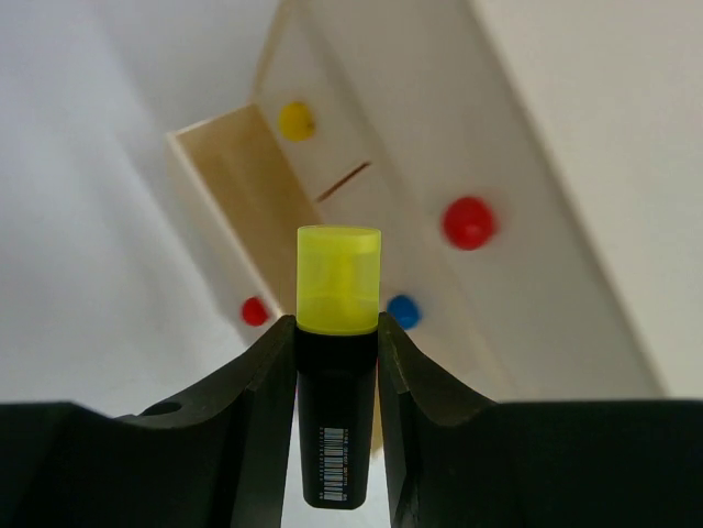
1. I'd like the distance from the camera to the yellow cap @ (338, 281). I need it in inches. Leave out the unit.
5.0
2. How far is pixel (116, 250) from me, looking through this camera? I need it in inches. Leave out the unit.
11.2
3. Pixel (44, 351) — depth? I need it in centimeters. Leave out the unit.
26.3
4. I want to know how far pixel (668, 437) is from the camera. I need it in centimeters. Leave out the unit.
3.2
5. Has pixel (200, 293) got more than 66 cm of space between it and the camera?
no
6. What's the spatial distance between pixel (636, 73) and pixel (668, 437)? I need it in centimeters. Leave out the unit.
14.6
